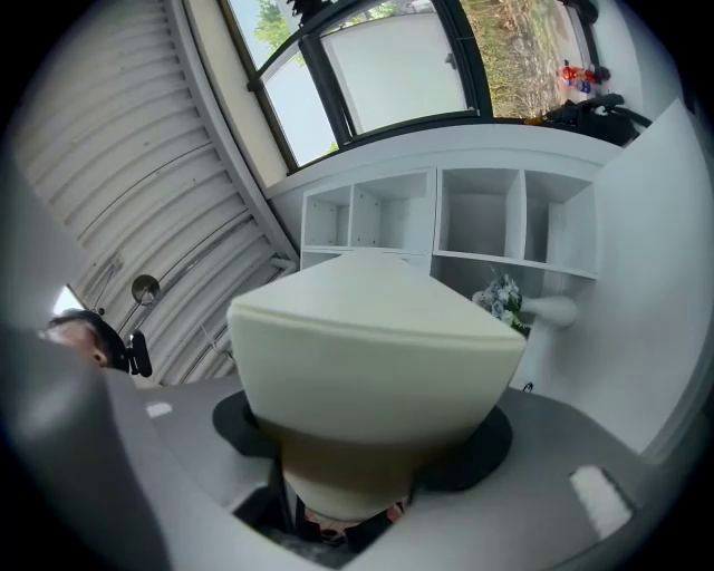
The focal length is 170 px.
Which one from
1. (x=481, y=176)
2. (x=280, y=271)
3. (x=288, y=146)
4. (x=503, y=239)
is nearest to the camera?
(x=481, y=176)

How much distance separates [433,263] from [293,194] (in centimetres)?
112.3

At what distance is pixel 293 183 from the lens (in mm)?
1035

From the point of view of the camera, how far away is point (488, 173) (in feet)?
1.196

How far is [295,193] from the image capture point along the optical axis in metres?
1.110

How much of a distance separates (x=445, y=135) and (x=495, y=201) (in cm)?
32.0

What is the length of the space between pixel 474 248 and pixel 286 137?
1.655 metres

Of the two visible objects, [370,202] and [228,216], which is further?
[228,216]

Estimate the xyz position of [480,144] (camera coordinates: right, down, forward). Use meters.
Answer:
(0.444, -0.509, 0.428)

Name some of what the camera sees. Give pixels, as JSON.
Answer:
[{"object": "board", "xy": [368, 347]}]

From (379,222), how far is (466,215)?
15.71 inches

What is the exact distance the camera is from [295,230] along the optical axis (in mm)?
1455

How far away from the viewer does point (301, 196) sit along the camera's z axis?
1.103 meters

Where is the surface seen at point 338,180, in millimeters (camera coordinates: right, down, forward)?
(-115, -589, 866)

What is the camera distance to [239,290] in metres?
1.439

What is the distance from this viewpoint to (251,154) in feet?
3.321

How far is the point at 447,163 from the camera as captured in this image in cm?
40.0
